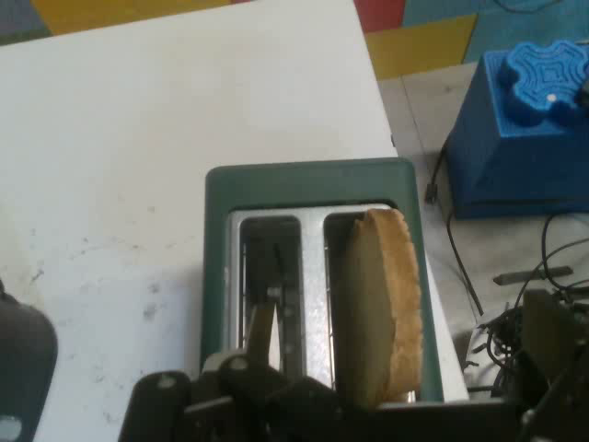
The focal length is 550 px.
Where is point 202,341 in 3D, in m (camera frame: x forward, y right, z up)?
(0.297, -0.049, -0.064)

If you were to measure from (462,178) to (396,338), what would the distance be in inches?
31.14

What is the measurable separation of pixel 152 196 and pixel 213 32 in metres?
0.187

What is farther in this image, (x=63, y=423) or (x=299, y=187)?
(x=63, y=423)

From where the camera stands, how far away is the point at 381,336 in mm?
262

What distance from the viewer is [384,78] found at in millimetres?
1197

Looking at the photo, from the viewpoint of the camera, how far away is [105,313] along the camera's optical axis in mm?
461

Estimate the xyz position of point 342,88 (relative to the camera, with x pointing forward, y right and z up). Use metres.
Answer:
(0.535, 0.046, 0.126)

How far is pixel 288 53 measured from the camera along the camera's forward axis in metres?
0.553

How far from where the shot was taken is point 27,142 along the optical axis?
52.5 cm

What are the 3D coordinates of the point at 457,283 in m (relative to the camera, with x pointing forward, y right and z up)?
(1.011, 0.294, -0.114)

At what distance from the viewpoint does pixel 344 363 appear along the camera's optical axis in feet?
1.055

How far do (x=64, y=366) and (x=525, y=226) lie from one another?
86.0 cm

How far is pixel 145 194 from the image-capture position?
1.641ft

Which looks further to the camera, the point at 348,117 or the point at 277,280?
the point at 348,117

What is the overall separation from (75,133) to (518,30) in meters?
0.905

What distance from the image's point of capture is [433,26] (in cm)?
106.1

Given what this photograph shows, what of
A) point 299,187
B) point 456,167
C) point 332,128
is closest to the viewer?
point 299,187

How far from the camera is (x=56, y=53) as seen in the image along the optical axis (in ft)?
1.843

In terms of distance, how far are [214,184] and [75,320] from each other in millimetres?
212

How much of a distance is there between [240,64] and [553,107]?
45.6 centimetres

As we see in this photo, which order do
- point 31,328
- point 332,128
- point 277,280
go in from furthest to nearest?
1. point 332,128
2. point 31,328
3. point 277,280

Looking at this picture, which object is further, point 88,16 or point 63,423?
point 88,16
